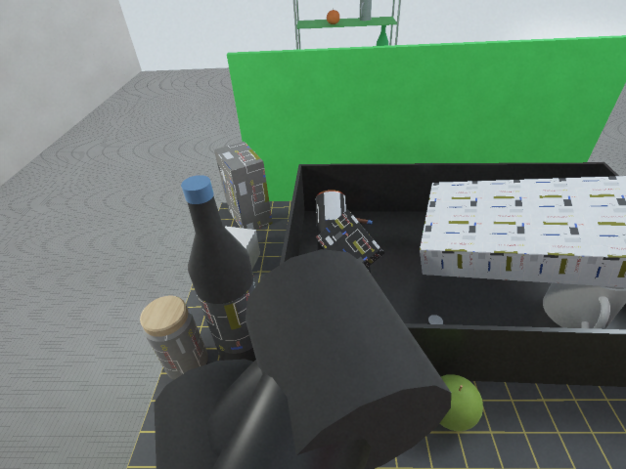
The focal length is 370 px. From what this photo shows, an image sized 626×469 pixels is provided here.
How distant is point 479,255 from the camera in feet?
1.76

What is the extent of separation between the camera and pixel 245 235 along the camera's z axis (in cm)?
69.1

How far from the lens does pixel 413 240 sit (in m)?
0.75

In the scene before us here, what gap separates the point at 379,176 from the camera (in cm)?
77.1

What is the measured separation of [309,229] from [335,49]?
527 millimetres

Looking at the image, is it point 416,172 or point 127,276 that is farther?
point 127,276

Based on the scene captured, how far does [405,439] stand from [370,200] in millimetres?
615

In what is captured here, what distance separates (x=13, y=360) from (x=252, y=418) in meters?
1.96

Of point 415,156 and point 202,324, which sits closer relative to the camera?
point 202,324

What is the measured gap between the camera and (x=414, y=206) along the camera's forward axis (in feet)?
2.67

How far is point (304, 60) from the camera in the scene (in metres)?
1.01

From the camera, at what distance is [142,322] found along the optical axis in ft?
1.55

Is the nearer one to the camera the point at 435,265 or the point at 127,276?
the point at 435,265

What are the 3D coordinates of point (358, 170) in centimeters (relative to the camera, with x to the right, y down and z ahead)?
(9.4, -13.2, 76.6)

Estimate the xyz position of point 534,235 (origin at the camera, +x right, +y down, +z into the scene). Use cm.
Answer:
(31.4, 0.2, 52.7)

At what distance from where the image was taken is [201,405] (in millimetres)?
277

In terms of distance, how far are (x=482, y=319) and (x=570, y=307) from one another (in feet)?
0.40
